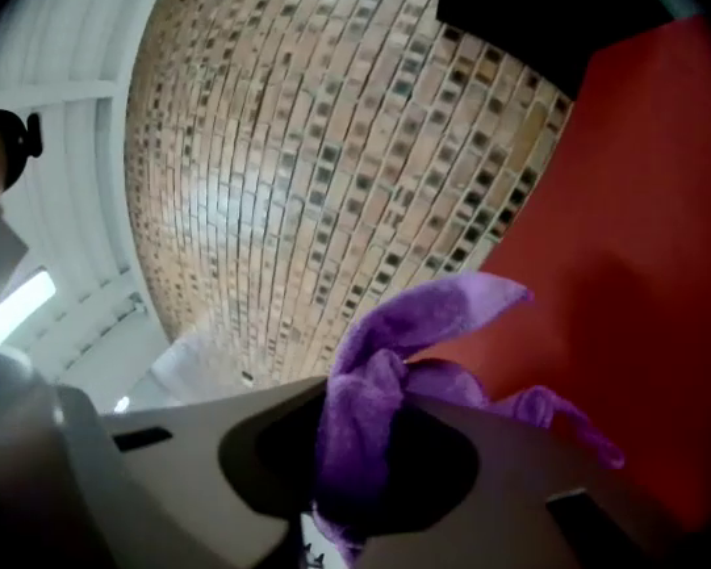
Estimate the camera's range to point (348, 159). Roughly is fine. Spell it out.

fifty centimetres

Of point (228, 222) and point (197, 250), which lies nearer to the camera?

point (228, 222)

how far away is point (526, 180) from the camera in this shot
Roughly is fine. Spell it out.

forty-two centimetres

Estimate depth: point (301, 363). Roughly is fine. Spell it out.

one hundred eleven centimetres

